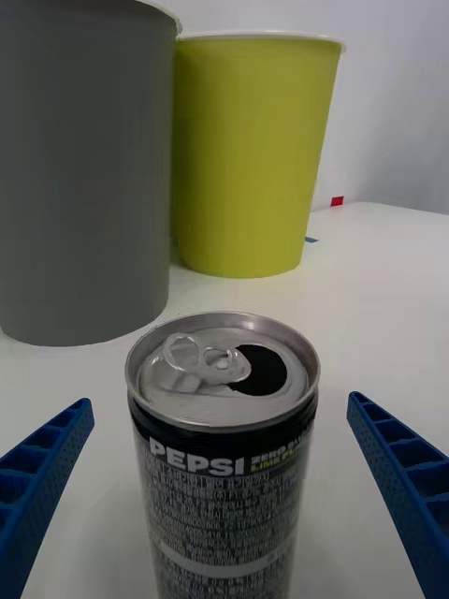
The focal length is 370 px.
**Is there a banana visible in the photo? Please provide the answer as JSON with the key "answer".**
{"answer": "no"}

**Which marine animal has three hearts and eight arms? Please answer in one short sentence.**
The octopus has three hearts and eight arms.

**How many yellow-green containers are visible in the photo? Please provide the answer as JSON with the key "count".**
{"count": 1}

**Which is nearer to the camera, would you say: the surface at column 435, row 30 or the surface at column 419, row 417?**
surface at column 419, row 417

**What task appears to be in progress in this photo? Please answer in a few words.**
Picking up a beverage can

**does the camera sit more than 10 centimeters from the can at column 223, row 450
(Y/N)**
N

